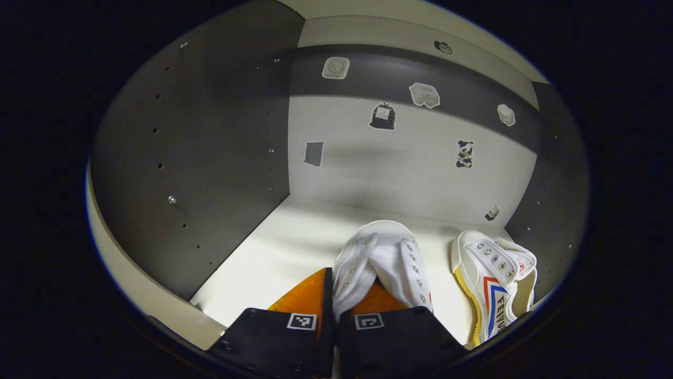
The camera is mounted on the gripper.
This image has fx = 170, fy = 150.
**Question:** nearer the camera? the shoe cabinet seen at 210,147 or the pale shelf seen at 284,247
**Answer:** shoe cabinet

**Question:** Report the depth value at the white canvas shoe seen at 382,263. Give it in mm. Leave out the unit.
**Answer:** 105

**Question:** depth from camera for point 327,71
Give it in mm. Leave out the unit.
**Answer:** 182

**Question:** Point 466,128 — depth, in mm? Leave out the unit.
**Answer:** 174

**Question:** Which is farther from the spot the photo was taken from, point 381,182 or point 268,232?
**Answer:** point 381,182

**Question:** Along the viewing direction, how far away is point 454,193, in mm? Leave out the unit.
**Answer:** 237

